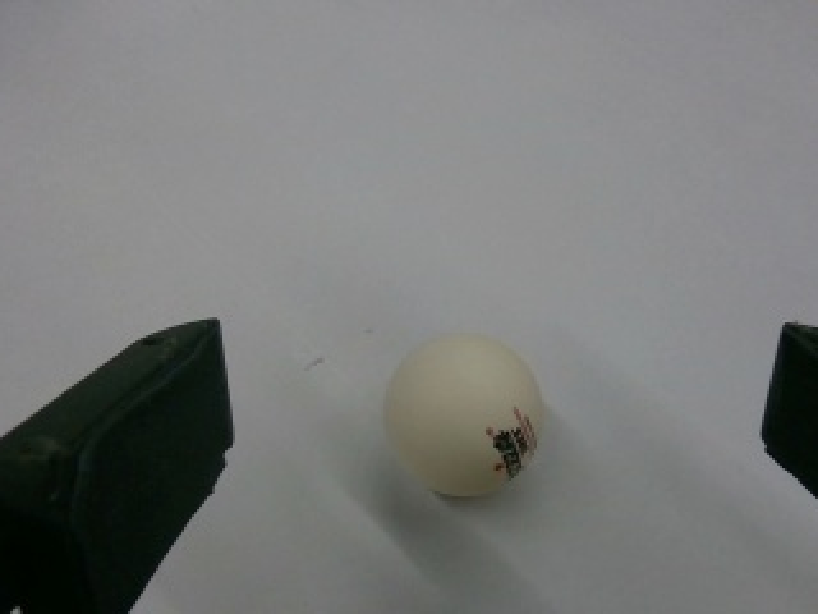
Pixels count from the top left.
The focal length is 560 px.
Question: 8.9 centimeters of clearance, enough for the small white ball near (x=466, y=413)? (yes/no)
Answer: Yes

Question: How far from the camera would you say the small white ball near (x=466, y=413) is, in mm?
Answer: Somewhere near 121 millimeters.

